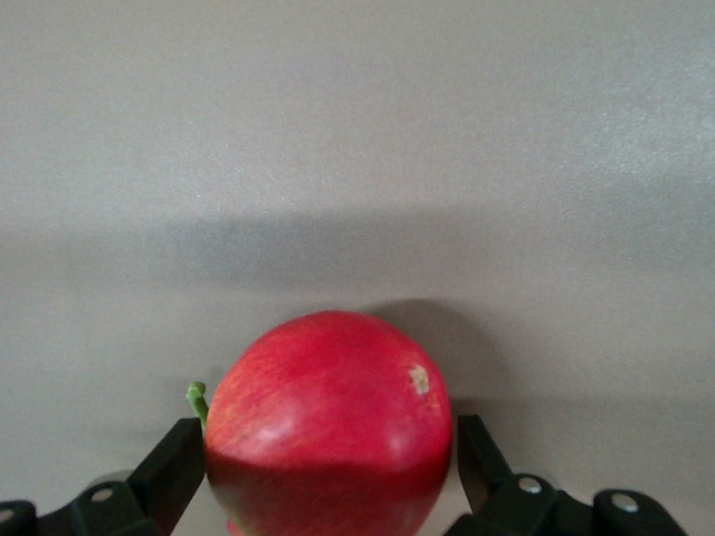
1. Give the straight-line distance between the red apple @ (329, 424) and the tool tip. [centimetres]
5.5 centimetres.
